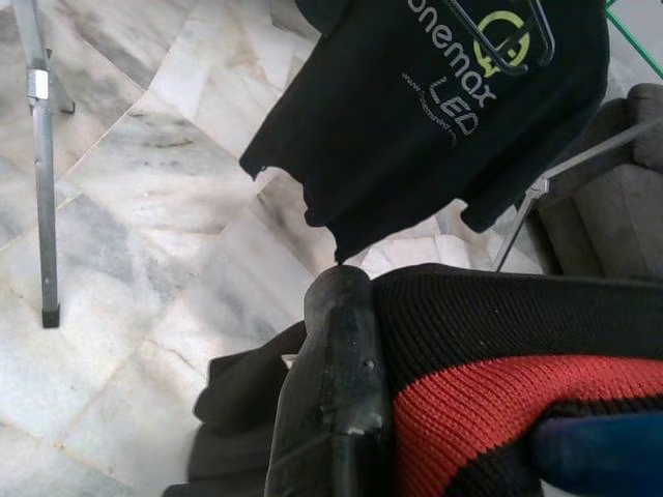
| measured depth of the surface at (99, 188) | 84.3 cm |
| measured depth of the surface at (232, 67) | 116.5 cm |
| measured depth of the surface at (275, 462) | 6.7 cm |
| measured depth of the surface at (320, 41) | 65.9 cm |
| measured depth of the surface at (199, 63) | 110.7 cm |
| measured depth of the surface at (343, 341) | 6.7 cm |
